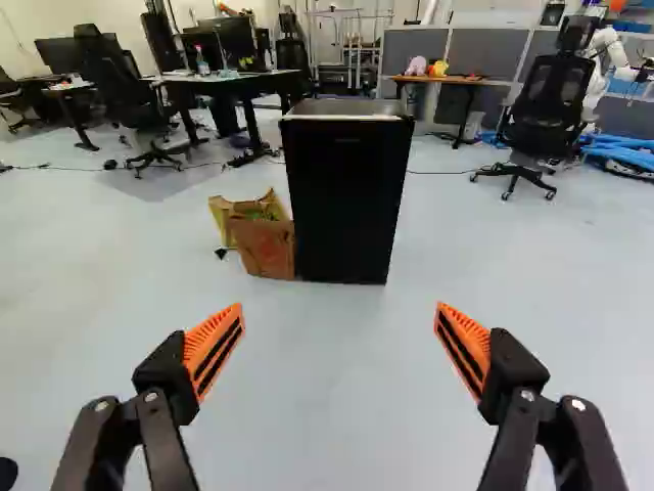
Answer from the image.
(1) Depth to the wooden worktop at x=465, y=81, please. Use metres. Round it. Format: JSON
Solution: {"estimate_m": 2.6}
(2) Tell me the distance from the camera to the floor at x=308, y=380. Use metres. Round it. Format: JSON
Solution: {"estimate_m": 0.9}
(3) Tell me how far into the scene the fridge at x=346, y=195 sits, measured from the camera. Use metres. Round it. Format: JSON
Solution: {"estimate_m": 1.0}
